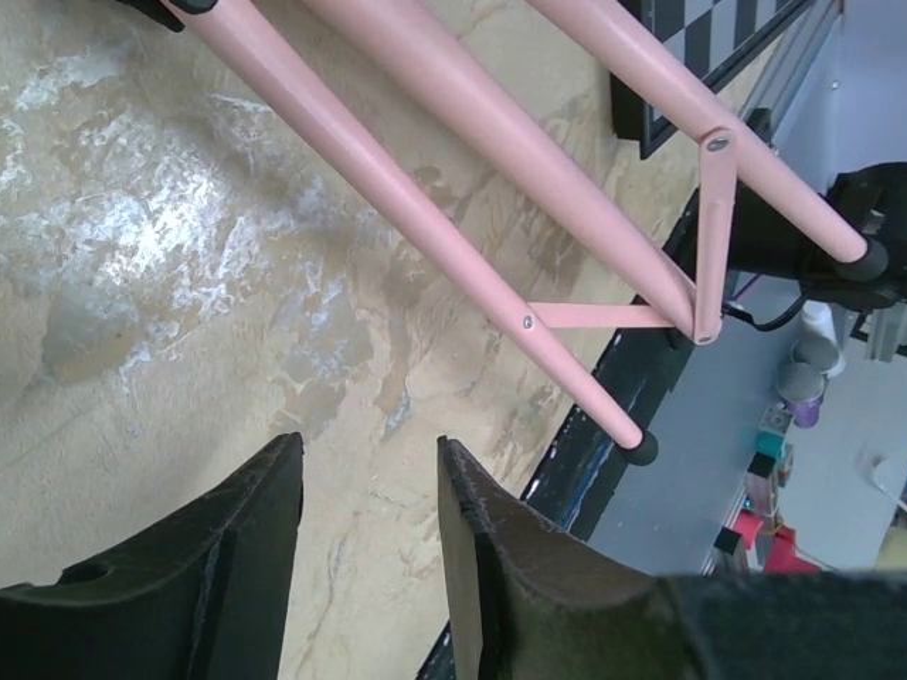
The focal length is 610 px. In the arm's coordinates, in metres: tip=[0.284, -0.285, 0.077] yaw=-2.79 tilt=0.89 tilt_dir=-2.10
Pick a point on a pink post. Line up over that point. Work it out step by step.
Pink post: pixel (393, 29)
Spot straight below the gripper: (224, 370)
Offset right in the image ≈ 0.029 m
Offset up in the image ≈ 0.098 m
Image right, in the arm's axes = (cos(yaw), sin(yaw)) = (cos(-2.79), sin(-2.79)) = (-0.939, -0.344)
Image up, in the arm's axes = (-sin(yaw), cos(yaw)) = (0.344, -0.939)
Move = offset right × image right + offset up × image up = 0.029 × (-0.939, -0.344) + 0.098 × (0.344, -0.939) = (0.006, -0.102) m
New position = tip + move = (0.284, -0.285) + (0.006, -0.102) = (0.290, -0.387) m
Length of the move = √(0.006² + (-0.102)²) = 0.102 m
Lined up before the move (within 0.02 m)? 0.102 ≥ 0.02, so no
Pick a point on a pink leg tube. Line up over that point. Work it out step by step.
Pink leg tube: pixel (652, 74)
Spot straight below the gripper: (224, 370)
Offset right in the image ≈ 0.092 m
Offset up in the image ≈ 0.090 m
Image right, in the arm's axes = (cos(yaw), sin(yaw)) = (cos(-2.79), sin(-2.79)) = (-0.939, -0.344)
Image up, in the arm's axes = (-sin(yaw), cos(yaw)) = (0.344, -0.939)
Move = offset right × image right + offset up × image up = 0.092 × (-0.939, -0.344) + 0.090 × (0.344, -0.939) = (-0.055, -0.116) m
New position = tip + move = (0.284, -0.285) + (-0.055, -0.116) = (0.229, -0.401) m
Length of the move = √((-0.055)² + (-0.116)²) = 0.128 m
Lined up before the move (within 0.02 m)? 0.128 ≥ 0.02, so no
